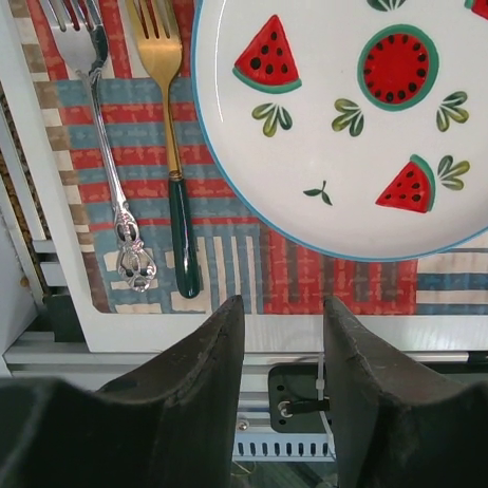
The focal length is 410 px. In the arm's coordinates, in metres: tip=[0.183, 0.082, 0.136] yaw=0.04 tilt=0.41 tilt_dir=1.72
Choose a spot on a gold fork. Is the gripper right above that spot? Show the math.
Gold fork: at (162, 53)
Going straight down, the gripper lands at: (293, 201)
Gap right in the picture ≈ -0.070 m
Gap up in the picture ≈ 0.082 m
Picture right, in the arm's axes = (cos(yaw), sin(yaw)) = (cos(0.04), sin(0.04)) = (0.999, 0.040)
Picture up, in the arm's axes = (-sin(yaw), cos(yaw)) = (-0.040, 0.999)
Move = gap right * picture right + gap up * picture up = -0.070 * (0.999, 0.040) + 0.082 * (-0.040, 0.999) = (-0.073, 0.079) m
New position = tip + move = (0.183, 0.082) + (-0.073, 0.079) = (0.110, 0.161) m
Distance to move = sqrt((-0.073)^2 + 0.079^2) = 0.108 m
Lined up (within 0.02 m)? 0.108 >= 0.02, so no
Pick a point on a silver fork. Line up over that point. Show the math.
Silver fork: at (106, 151)
Going straight down, the gripper lands at: (293, 201)
Gap right in the picture ≈ -0.110 m
Gap up in the picture ≈ 0.030 m
Picture right, in the arm's axes = (cos(yaw), sin(yaw)) = (cos(0.04), sin(0.04)) = (0.999, 0.040)
Picture up, in the arm's axes = (-sin(yaw), cos(yaw)) = (-0.040, 0.999)
Move = gap right * picture right + gap up * picture up = -0.110 * (0.999, 0.040) + 0.030 * (-0.040, 0.999) = (-0.111, 0.026) m
New position = tip + move = (0.183, 0.082) + (-0.111, 0.026) = (0.072, 0.108) m
Distance to move = sqrt((-0.111)^2 + 0.026^2) = 0.114 m
Lined up to begin with (within 0.02 m)? 0.114 >= 0.02, so no
